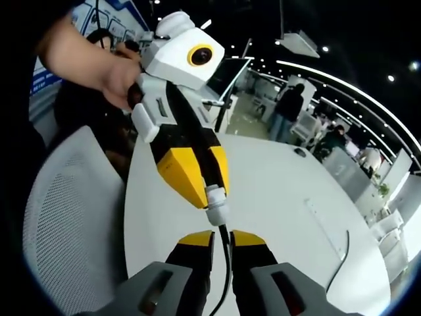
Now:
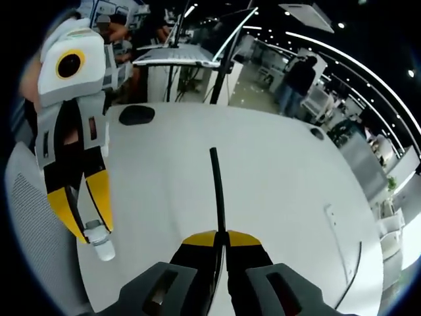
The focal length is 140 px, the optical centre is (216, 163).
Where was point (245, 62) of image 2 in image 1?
[238, 92]
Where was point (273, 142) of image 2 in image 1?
[262, 158]
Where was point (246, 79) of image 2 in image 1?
[240, 110]
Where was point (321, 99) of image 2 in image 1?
[310, 123]
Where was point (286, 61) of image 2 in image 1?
[278, 89]
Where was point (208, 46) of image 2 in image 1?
[214, 87]
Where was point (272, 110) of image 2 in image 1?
[263, 138]
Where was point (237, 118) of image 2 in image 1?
[236, 142]
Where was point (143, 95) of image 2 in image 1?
hidden
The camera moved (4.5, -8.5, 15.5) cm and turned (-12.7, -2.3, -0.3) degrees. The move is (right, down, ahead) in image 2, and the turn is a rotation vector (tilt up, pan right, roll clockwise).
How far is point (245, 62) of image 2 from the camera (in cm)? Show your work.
Match in image 1: (238, 92)
Lens distortion: too large to triangulate
Depth by eye ≈ 384.9 cm
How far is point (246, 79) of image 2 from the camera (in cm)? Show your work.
Match in image 1: (240, 110)
Lens distortion: too large to triangulate
Depth by eye ≈ 348.6 cm
